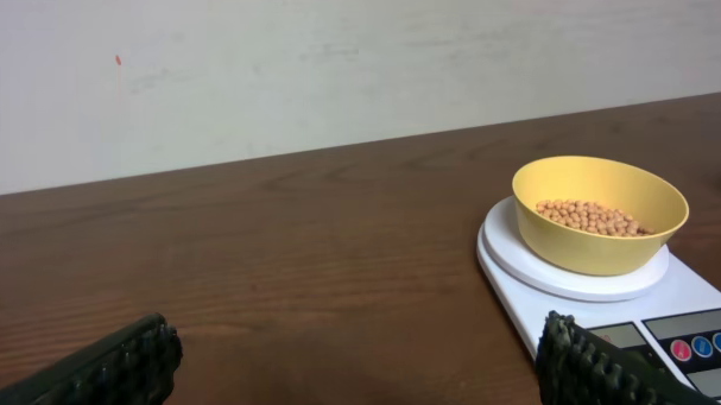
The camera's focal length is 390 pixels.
Looking at the spot at 718,263 and the spot at 355,78, the camera sits closer to the spot at 718,263.
Comparing the spot at 617,232 and the spot at 307,187, the more distant object is the spot at 307,187.
Along the camera's viewing axis, the spot at 267,178 is 0.535 metres out.
Measured from the camera, the spot at 185,271 is 0.376 metres away.
The camera sees the spot at 337,94 at a depth of 0.582 metres.
The distance separating the spot at 307,187 and the spot at 267,178 is roughly 0.066 metres.
From the spot at 718,263 to the spot at 337,94 it is 0.478 metres.
